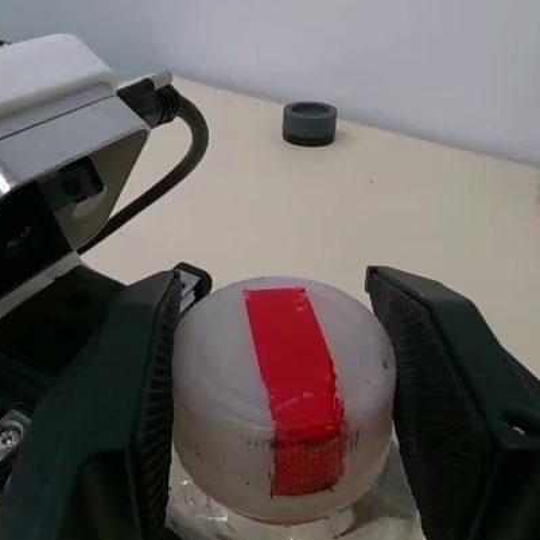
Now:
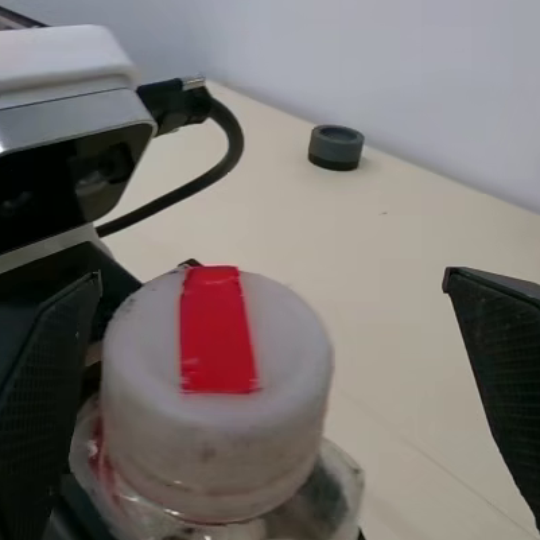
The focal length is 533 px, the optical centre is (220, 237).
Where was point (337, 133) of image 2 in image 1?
[309, 109]
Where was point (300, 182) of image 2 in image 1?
[277, 164]
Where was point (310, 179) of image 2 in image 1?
[286, 160]
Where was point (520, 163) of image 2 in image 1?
[492, 114]
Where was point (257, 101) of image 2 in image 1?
[217, 88]
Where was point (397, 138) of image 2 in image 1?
[365, 106]
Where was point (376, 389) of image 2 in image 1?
hidden
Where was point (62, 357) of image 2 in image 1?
on the gripper
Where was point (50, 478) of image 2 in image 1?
on the gripper
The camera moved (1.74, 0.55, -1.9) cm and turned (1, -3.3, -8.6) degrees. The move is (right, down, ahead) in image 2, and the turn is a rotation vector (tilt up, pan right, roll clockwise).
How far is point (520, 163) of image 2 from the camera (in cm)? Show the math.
Match in image 1: (492, 114)
Lens distortion: small
With the camera's turn undone = (492, 114) rotated by (-1, 3.3, 8.6) degrees = (546, 165)
Disparity in x = 546 - 520 = 26 px
Pixels from centre = 546 - 220 = 326 px
Depth = (focal length * move right - pixels from centre * move ahead) / disparity = (533 * 1.74 - 326 * (-1.9)) / 26 = (927.42 - (-619.4)) / 26 = 1546.82 / 26 = 59.5 cm
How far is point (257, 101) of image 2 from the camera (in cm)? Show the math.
Match in image 1: (217, 88)
Lens distortion: small
With the camera's turn undone = (217, 88) rotated by (-1, 3.3, 8.6) degrees = (269, 101)
Disparity in x = 269 - 257 = 12 px
Pixels from centre = 269 - 220 = 49 px
Depth = (focal length * move right - pixels from centre * move ahead) / disparity = (533 * 1.74 - 49 * (-1.9)) / 12 = (927.42 - (-93.1)) / 12 = 1020.52 / 12 = 85.0 cm
